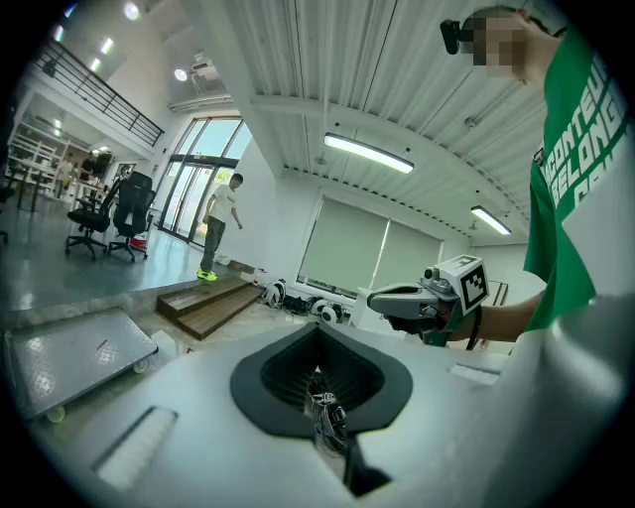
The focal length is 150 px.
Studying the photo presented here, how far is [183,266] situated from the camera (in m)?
1.992

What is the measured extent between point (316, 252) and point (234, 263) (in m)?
1.941

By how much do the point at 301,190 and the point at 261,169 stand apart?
119.0 cm

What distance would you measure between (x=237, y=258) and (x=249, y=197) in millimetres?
1488

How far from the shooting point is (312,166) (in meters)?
2.916

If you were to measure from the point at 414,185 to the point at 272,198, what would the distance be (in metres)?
3.013

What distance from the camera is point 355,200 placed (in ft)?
11.025

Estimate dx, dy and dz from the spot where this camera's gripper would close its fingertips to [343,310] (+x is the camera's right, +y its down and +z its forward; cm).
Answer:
(53.0, 109.6, 266.1)

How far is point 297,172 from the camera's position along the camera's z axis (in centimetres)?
326.9

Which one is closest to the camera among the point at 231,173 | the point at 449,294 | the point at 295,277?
the point at 449,294

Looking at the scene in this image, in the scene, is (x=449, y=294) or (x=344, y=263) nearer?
(x=449, y=294)

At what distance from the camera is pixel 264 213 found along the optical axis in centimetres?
333.9

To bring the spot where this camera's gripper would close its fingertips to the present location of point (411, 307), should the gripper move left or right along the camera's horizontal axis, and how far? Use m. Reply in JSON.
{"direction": "right", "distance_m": 0.136}

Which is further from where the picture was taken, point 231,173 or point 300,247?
point 231,173

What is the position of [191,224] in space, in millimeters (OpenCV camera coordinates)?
(-3642, -776, 3622)

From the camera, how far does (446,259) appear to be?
335.8 centimetres

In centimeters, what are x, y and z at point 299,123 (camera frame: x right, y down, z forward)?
(-24.6, -185.9, 177.9)

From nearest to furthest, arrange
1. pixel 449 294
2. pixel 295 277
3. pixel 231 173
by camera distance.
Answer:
pixel 449 294 → pixel 295 277 → pixel 231 173

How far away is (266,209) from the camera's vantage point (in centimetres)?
334.1

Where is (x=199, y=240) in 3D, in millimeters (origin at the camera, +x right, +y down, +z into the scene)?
(-3346, -303, 3676)

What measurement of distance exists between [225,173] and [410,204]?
507.8 cm

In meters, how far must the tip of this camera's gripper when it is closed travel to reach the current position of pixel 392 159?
2.041

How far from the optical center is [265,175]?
3.352 m

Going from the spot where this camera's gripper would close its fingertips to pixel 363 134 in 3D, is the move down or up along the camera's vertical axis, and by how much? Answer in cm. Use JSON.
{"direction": "up", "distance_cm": 161.4}

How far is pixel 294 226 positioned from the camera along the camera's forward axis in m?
3.347

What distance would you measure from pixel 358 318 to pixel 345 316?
62.7cm

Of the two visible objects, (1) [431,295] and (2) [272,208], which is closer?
(1) [431,295]
